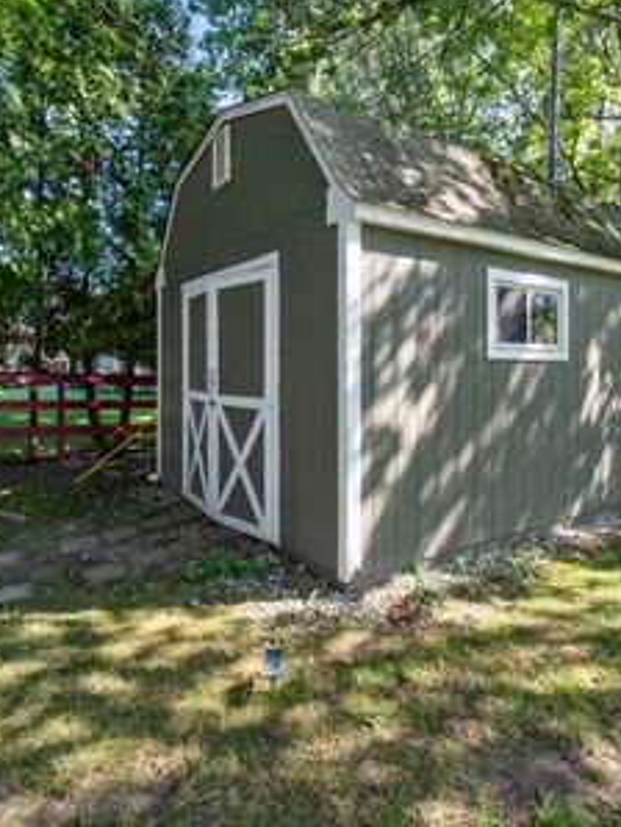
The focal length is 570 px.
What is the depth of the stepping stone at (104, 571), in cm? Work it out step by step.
Edges: (82, 576), (127, 568)
Physical size ≈ 34.3 cm
Size in the image = sqrt((127 - 82)^2 + (576 - 568)^2) = 46 px
Distance from the camera = focal length * physical size / size in the image = 570 * 34.3 / 46 = 425.0 cm
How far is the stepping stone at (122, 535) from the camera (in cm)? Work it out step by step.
Edges: (102, 539), (137, 529)
Physical size ≈ 33.9 cm
Size in the image = sqrt((137 - 102)^2 + (539 - 529)^2) = 36 px
Distance from the camera = focal length * physical size / size in the image = 570 * 33.9 / 36 = 536.8 cm
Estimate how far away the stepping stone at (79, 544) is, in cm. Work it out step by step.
Edges: (59, 548), (100, 540)
Physical size ≈ 37.4 cm
Size in the image = sqrt((100 - 59)^2 + (548 - 540)^2) = 42 px
Distance from the camera = focal length * physical size / size in the image = 570 * 37.4 / 42 = 507.6 cm
